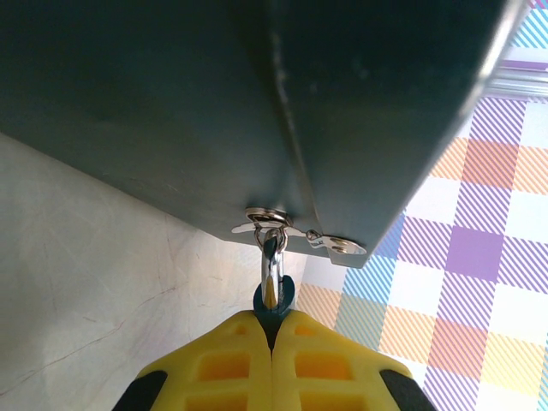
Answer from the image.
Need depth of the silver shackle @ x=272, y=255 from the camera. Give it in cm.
9.1
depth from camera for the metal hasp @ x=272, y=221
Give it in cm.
9.2
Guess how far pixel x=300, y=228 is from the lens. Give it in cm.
10.2
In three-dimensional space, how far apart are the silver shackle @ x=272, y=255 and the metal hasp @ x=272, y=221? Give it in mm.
9
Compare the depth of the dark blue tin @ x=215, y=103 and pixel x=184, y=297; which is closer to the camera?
dark blue tin @ x=215, y=103
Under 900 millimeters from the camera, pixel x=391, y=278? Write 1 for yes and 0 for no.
1
